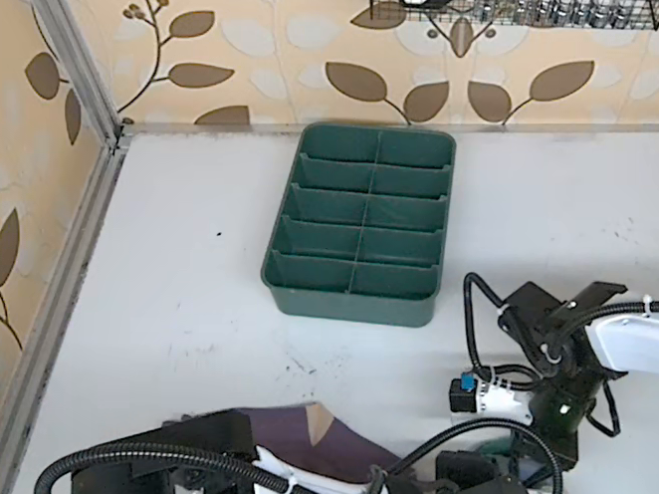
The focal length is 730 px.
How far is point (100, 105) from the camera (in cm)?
120.6
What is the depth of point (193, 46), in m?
1.132
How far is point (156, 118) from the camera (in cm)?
125.6
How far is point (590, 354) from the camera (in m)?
0.678
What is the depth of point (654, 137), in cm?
123.0
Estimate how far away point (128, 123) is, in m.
1.269
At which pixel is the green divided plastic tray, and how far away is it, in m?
(354, 239), 1.006 m
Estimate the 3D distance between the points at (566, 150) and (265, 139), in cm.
50.0
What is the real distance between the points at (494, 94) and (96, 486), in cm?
89.2
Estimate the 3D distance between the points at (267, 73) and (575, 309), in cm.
68.2
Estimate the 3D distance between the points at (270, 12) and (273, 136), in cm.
22.3
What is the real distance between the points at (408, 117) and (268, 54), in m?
0.259
